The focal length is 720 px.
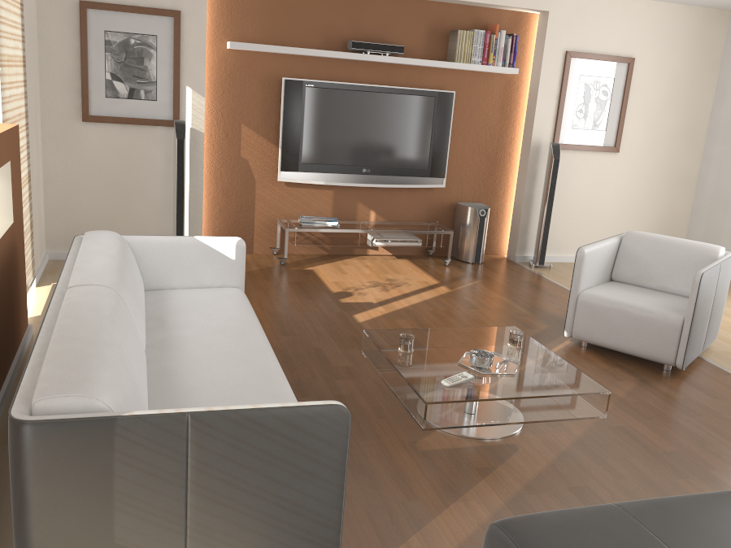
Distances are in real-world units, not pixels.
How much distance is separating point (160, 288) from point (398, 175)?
3.17m

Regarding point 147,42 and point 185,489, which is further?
point 147,42

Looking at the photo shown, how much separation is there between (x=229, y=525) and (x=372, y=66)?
16.6ft

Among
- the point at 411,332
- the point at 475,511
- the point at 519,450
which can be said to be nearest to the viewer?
the point at 475,511

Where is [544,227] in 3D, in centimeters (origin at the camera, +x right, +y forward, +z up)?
(168, 680, 44)

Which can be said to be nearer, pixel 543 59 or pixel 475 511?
pixel 475 511

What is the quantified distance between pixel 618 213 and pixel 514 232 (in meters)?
1.12

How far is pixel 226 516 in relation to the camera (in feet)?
6.70

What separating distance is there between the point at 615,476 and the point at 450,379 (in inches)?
32.2

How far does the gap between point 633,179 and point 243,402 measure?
5705 mm

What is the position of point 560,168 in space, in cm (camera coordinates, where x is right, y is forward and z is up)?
(187, 694, 101)

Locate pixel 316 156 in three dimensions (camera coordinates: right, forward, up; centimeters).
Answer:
(-43, 638, 104)

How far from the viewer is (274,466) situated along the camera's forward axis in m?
2.05

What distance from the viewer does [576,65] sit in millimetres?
6698

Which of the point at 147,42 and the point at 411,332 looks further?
the point at 147,42

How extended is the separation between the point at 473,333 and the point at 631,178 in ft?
13.5

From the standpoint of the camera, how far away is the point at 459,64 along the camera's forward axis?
6.43 metres

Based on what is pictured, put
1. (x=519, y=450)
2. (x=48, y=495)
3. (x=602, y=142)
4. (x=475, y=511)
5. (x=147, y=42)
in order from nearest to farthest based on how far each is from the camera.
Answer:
1. (x=48, y=495)
2. (x=475, y=511)
3. (x=519, y=450)
4. (x=147, y=42)
5. (x=602, y=142)

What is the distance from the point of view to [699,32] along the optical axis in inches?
275

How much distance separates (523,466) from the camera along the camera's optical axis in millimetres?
3136

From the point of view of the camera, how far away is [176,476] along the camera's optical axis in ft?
6.46

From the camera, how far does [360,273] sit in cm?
614

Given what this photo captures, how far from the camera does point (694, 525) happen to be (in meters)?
2.16
